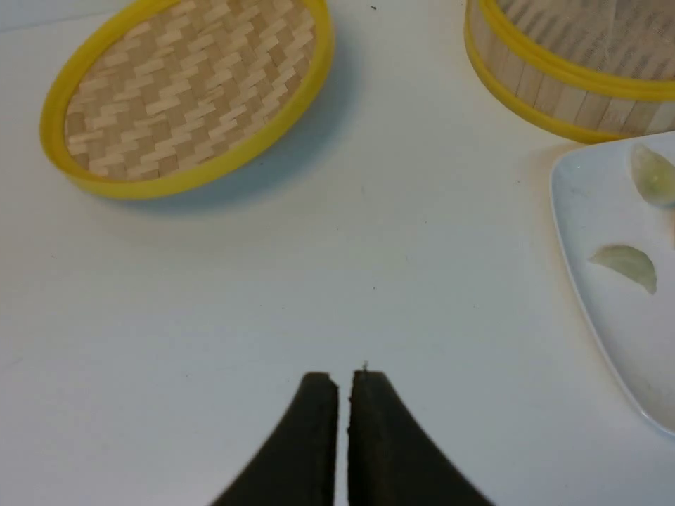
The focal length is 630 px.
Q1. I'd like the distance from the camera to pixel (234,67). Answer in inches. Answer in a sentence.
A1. The depth of pixel (234,67) is 21.8 inches.

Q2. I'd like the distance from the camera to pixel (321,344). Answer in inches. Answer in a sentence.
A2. The depth of pixel (321,344) is 18.2 inches.

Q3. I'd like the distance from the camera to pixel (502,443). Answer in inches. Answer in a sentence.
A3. The depth of pixel (502,443) is 16.7 inches.

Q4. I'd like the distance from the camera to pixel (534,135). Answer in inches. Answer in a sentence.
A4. The depth of pixel (534,135) is 21.3 inches.

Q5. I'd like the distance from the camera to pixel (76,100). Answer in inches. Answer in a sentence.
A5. The depth of pixel (76,100) is 22.4 inches.

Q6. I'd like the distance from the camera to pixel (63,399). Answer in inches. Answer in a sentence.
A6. The depth of pixel (63,399) is 17.8 inches.

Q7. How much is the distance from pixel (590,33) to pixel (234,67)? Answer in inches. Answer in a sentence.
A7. From pixel (590,33) to pixel (234,67) it is 12.1 inches.

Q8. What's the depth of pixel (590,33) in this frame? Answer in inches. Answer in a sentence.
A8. The distance from the camera to pixel (590,33) is 21.7 inches.

